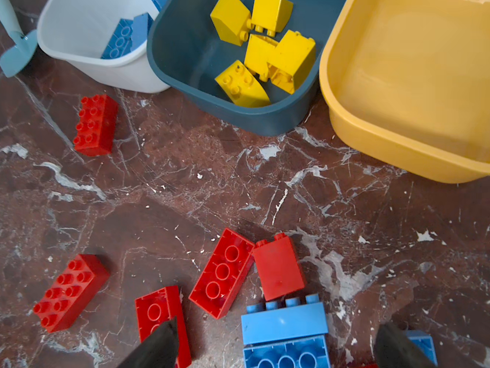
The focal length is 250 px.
From the camera's view, which side of the blue brick located at (423, 338) should I push, right or left, to slide it away from the yellow lego located at (271, 7)?
Answer:
left
Which would a vertical shutter slit moving right-to-left across the frame expose first, the yellow lego located at (271, 7) or the blue brick located at (423, 338)?
Answer:
the blue brick
Consider two claims. First: the blue brick located at (423, 338) is farther from the lens than the yellow lego located at (271, 7). Second: the yellow lego located at (271, 7) is farther from the lens than the blue brick located at (423, 338). Which one is correct, the first claim or the second claim?
Answer:
the second claim
